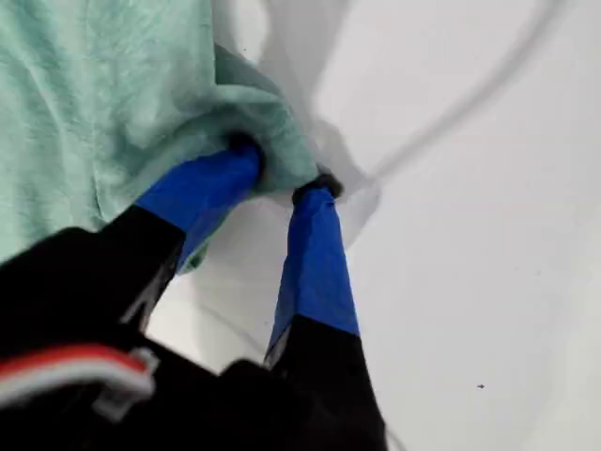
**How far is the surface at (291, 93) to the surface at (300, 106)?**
approx 0.006 m

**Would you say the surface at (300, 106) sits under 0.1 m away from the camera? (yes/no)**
No

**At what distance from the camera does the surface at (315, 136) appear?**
Its depth is about 0.170 m.

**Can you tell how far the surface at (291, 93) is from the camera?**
0.166 m from the camera.

